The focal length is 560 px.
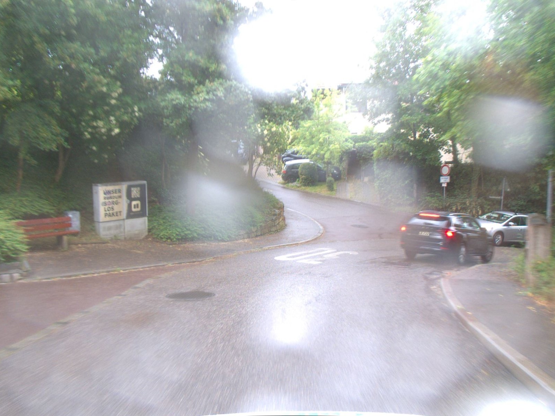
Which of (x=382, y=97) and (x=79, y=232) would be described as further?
(x=382, y=97)

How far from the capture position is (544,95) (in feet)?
25.3

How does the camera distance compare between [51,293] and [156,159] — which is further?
[156,159]

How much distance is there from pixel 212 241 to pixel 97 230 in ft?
11.9

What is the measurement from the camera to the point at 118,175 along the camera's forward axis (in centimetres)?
1913

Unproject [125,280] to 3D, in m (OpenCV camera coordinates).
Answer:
(-2.93, 1.33, 10.86)

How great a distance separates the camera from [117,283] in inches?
410

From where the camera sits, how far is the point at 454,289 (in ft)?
31.8

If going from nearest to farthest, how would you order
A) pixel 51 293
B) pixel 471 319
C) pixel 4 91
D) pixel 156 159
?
pixel 471 319 < pixel 51 293 < pixel 4 91 < pixel 156 159

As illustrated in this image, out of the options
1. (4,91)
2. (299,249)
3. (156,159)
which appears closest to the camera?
(4,91)

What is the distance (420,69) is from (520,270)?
680cm

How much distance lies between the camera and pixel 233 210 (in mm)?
19919

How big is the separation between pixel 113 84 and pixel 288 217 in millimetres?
13643

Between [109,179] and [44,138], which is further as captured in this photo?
[109,179]

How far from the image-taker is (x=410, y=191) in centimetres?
3225

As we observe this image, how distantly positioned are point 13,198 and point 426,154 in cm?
2153

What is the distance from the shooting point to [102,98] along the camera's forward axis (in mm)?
14567

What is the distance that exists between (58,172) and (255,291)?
10026 mm

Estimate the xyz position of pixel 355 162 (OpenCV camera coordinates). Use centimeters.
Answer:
(572, -316, 4083)

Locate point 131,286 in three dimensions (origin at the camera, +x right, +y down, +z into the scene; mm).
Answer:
(-2590, 1340, 10055)

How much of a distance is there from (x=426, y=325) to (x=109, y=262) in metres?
8.00

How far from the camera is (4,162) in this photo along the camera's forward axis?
634 inches

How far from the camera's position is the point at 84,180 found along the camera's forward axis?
17803mm
